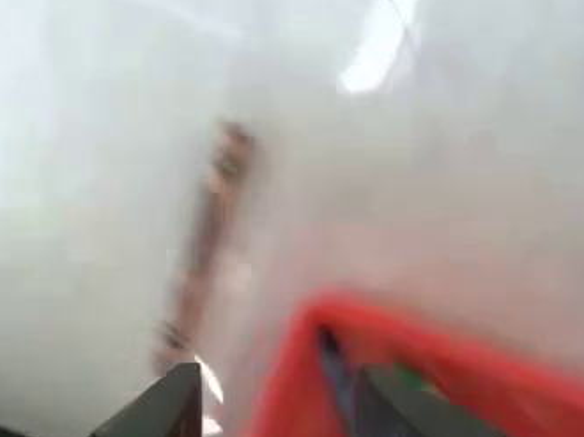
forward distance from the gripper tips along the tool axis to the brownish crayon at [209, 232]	3.8 in
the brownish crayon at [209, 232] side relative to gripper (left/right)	left
